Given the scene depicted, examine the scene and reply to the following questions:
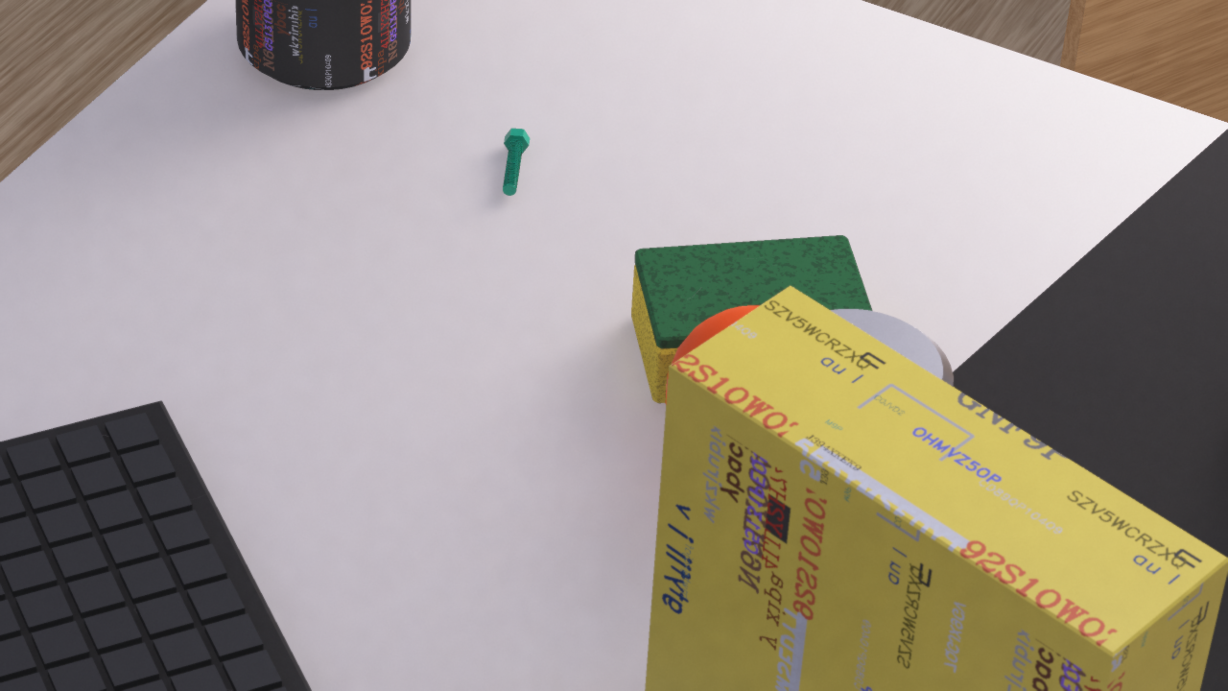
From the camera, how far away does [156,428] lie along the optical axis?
1.236m

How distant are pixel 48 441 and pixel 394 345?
150 mm

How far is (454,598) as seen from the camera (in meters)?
1.195

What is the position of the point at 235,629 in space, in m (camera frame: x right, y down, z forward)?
(-0.133, 0.100, 1.154)

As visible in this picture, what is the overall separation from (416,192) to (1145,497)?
0.333 meters

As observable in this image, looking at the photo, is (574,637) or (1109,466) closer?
(574,637)

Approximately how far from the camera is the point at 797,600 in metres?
0.991

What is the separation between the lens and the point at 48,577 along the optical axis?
117.0cm

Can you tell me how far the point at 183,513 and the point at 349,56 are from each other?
0.933 feet

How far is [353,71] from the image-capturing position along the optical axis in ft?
4.641

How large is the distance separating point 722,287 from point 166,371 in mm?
219

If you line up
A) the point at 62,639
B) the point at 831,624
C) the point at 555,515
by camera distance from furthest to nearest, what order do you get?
the point at 555,515 → the point at 62,639 → the point at 831,624

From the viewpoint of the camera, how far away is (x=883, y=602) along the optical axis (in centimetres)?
96.1

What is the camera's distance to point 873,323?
3.715ft

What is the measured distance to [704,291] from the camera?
4.195 ft

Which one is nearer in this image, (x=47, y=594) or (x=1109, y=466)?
(x=47, y=594)

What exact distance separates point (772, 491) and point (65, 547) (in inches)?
12.65

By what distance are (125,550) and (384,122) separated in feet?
0.965

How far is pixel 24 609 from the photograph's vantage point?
45.55 inches

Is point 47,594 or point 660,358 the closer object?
point 47,594

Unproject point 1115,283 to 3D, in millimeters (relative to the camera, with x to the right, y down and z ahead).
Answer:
(206, -25, 1348)

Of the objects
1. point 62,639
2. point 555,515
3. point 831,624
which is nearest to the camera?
point 831,624

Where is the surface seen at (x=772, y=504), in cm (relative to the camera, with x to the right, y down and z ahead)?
(4.7, 4.7, 97.7)
